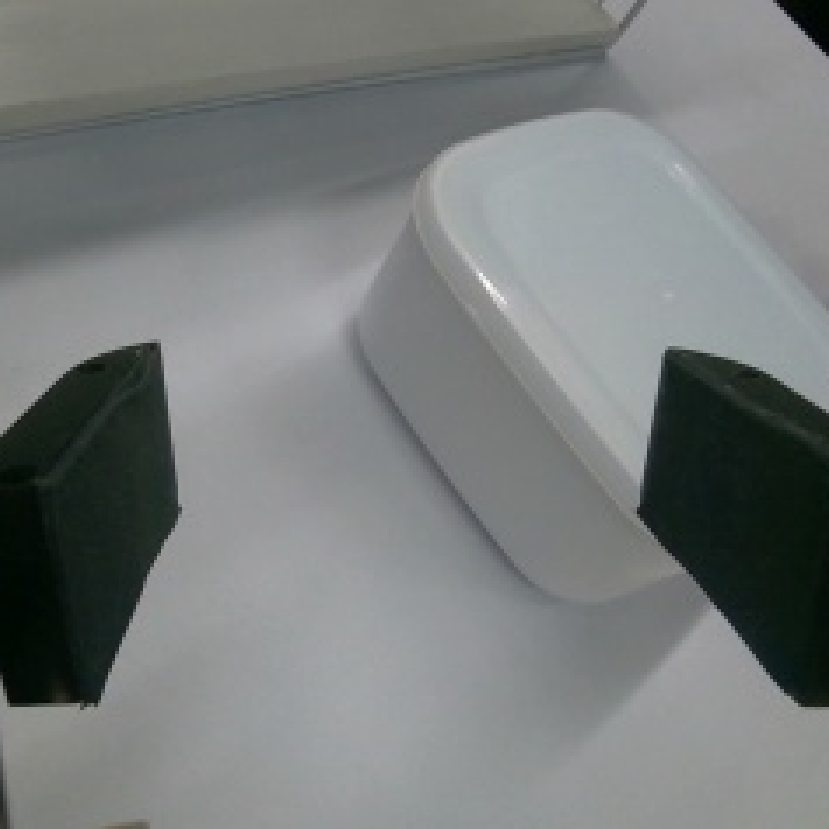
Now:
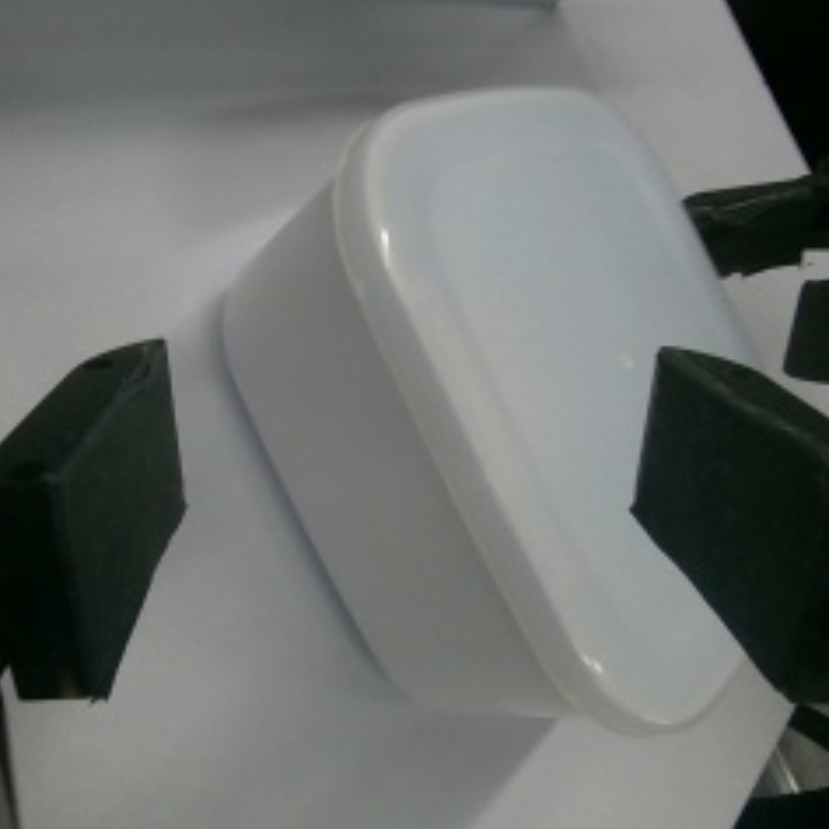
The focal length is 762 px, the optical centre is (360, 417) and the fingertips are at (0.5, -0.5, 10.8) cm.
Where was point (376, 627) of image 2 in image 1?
[513, 544]
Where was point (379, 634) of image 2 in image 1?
[517, 548]
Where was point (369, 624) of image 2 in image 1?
[507, 543]
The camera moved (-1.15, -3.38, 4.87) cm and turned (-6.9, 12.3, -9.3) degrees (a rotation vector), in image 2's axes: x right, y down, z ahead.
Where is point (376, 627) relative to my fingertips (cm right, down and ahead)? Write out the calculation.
Match in image 1: (513, 544)
Lens distortion: small
With the camera's turn undone = (513, 544) rotated by (6.9, -12.3, 9.3) degrees = (333, 459)
Shift in y = 459 − 627 = -168 px
Pixels from centre = 459 − 417 = 42 px
Depth = (focal length × move down − pixels from centre × move ahead) / shift = (762 × (-3.38) − 42 × 4.87) / (-168) = (-2575.56 − 204.54) / (-168) = -2780.1 / (-168) = 16.5 cm
Right of the camera = (x − centre x) × depth / focal length = (376 − 360) × 16.5 / 762 = 0.3 cm
Down from the camera = (y − centre y) × depth / focal length = (627 − 417) × 16.5 / 762 = 4.5 cm
From the fingertips = (right, down, depth) − fingertips = (0.3, 4.5, 16.5) − (0.5, -0.5, 10.8) = (-0.2, 5.0, 5.7) cm
Between the fingers? no
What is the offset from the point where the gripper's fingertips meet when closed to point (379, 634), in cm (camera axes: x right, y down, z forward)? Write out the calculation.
Match in image 1: (517, 548)
Lens distortion: small
With the camera's turn undone = (517, 548) rotated by (6.9, -12.3, 9.3) degrees = (336, 463)
Shift in y = 463 − 634 = -171 px
Pixels from centre = 463 − 417 = 46 px
Depth = (focal length × move down − pixels from centre × move ahead) / shift = (762 × (-3.38) − 46 × 4.87) / (-171) = (-2575.56 − 224.02) / (-171) = -2799.58 / (-171) = 16.4 cm
Right of the camera = (x − centre x) × depth / focal length = (379 − 360) × 16.4 / 762 = 0.4 cm
Down from the camera = (y − centre y) × depth / focal length = (634 − 417) × 16.4 / 762 = 4.7 cm
From the fingertips = (right, down, depth) − fingertips = (0.4, 4.7, 16.4) − (0.5, -0.5, 10.8) = (-0.1, 5.2, 5.6) cm
Between the fingers? no
